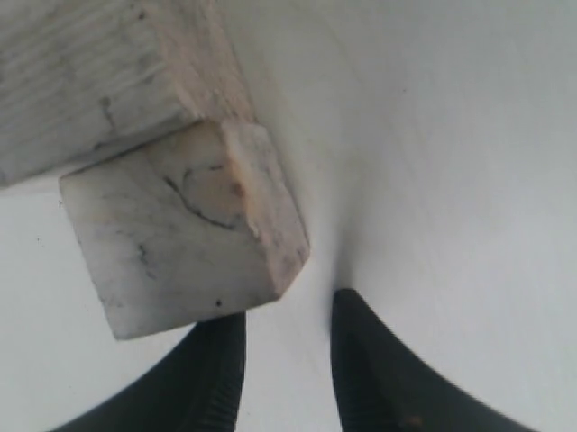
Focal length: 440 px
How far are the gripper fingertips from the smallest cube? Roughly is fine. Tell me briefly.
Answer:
5 centimetres, roughly.
